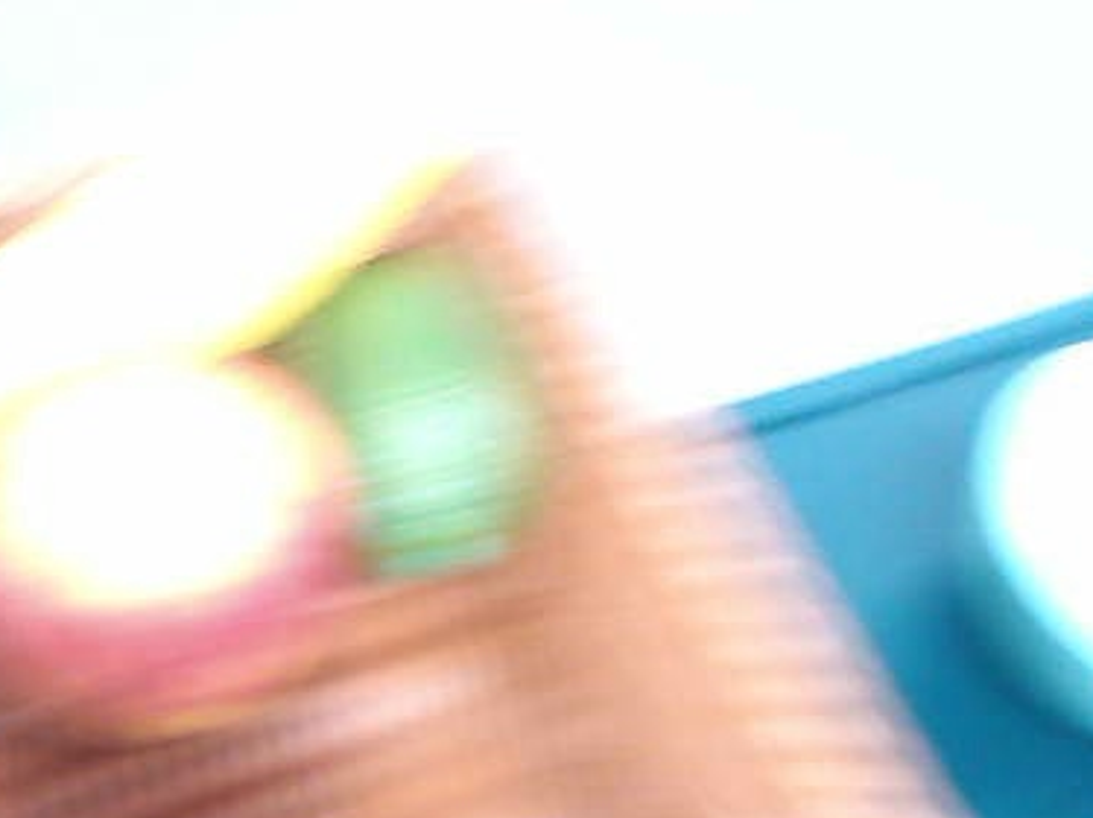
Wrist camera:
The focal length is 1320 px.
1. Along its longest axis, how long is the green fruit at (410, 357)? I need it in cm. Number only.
7.3
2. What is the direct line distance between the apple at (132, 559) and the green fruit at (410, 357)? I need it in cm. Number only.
8.0
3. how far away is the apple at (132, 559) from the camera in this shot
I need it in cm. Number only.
25.1
